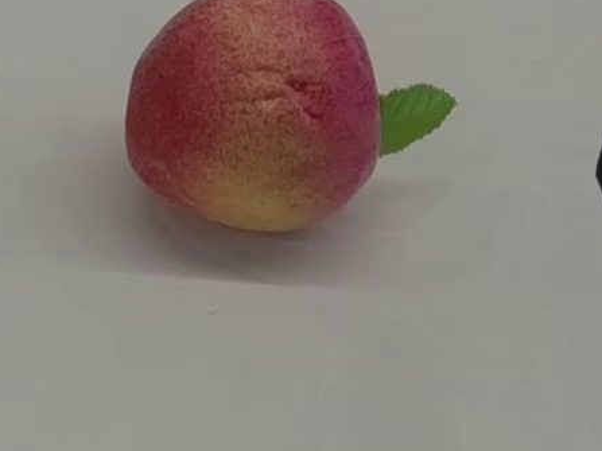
| depth to the peach at <253, 105> | 234 mm. |
| the spot at <515, 140> camera range | 343 mm. |
| Euclidean distance the spot at <515, 140> to the peach at <253, 105> | 144 mm. |
| the spot at <209, 388> vs the spot at <505, 212> closest | The spot at <209, 388>. |
| the spot at <187, 197> camera range | 250 mm. |
| closer to viewer the spot at <270, 18> vs the spot at <527, 202> | The spot at <270, 18>. |
| dist the spot at <270, 18> to the spot at <505, 212> | 117 mm. |
